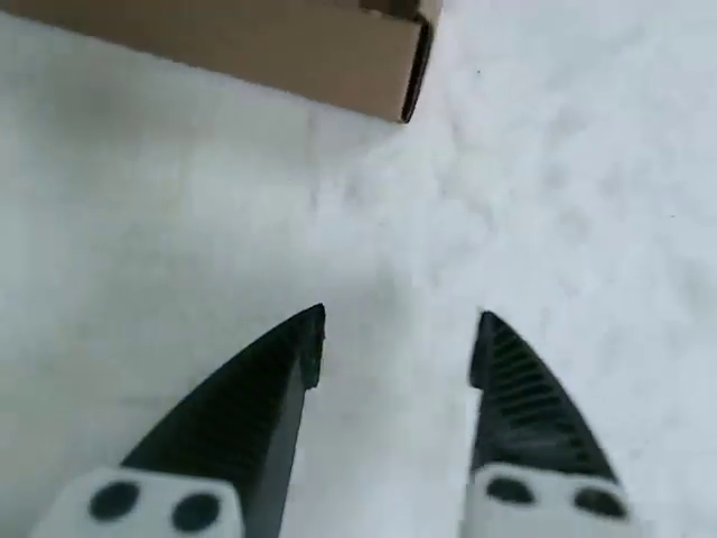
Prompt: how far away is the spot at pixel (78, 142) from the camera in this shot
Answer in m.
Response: 0.18

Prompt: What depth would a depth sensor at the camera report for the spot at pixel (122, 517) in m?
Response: 0.07

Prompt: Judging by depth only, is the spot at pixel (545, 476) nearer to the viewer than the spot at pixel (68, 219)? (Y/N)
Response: Y.

